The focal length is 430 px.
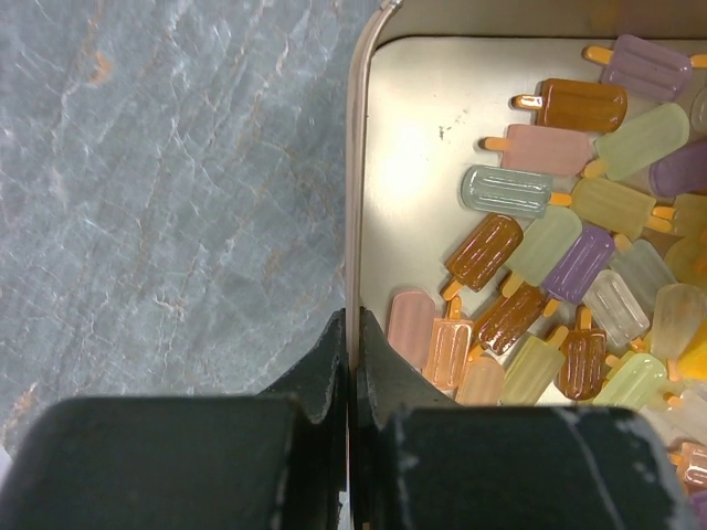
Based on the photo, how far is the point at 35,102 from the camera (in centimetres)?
25.7

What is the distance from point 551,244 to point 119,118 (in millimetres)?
239

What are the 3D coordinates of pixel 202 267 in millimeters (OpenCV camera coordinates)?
(-91, 1, 252)

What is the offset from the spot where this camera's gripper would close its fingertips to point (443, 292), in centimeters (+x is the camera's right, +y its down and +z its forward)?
(3.6, -0.8, 2.9)

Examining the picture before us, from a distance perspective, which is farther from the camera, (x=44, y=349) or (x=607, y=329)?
(x=44, y=349)

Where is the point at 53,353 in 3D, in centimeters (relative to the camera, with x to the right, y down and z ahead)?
(-21.0, 6.0, 29.3)

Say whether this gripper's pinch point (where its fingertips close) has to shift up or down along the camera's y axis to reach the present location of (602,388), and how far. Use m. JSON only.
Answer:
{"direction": "down", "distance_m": 0.033}

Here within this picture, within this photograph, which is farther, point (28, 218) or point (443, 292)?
point (28, 218)

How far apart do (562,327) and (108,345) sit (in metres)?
0.269

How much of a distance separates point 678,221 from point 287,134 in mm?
178

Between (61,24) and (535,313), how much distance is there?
295 mm

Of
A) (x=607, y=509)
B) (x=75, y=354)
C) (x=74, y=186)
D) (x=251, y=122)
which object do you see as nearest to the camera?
(x=607, y=509)

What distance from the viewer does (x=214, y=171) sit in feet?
0.780

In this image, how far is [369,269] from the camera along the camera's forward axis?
0.177 meters

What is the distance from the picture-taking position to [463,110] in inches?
6.37

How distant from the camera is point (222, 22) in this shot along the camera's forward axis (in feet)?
0.723

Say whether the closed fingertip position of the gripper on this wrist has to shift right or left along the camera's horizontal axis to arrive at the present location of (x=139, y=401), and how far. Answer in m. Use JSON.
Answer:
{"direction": "left", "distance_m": 0.016}

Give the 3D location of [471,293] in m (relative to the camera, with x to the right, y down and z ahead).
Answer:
(0.046, 0.011, 0.180)

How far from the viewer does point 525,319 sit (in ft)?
0.586

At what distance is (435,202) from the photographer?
0.561 feet

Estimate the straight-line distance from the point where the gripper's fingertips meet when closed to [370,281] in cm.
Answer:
3.3

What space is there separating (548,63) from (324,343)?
130 millimetres

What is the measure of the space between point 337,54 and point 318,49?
0.010 metres

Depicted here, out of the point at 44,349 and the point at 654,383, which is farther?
the point at 44,349

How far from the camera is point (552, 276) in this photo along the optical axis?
17.4cm

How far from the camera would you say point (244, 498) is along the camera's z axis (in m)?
0.030

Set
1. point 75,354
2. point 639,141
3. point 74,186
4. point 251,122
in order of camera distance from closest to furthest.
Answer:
point 639,141 → point 251,122 → point 74,186 → point 75,354
